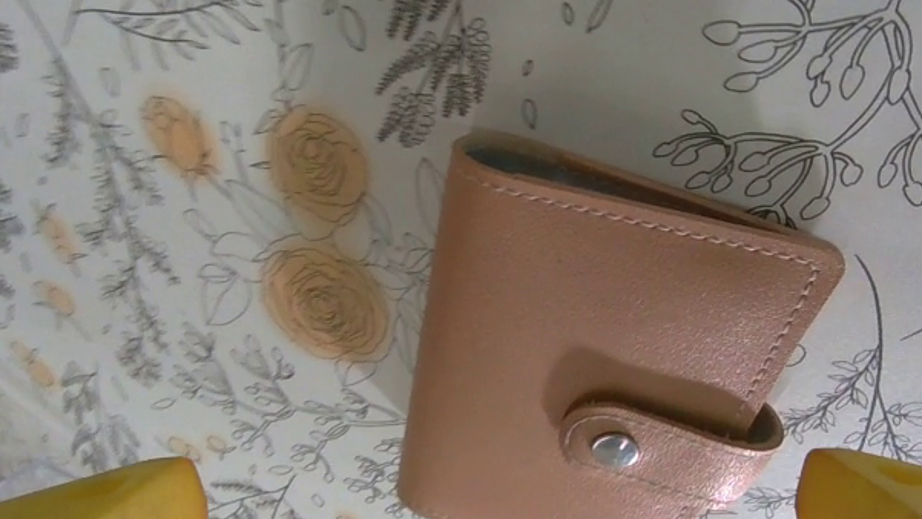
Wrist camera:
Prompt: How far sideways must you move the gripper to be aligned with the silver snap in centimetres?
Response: Right by 2.4 centimeters.

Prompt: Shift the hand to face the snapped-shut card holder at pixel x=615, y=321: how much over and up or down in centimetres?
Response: Right by 2.2 centimeters, up by 1.2 centimeters.

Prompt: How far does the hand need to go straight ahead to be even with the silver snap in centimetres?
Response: 2.6 centimeters.

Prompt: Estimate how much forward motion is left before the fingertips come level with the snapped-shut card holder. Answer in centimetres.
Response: 2.9 centimeters.

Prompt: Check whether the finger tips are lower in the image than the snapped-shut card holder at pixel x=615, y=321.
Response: Yes.

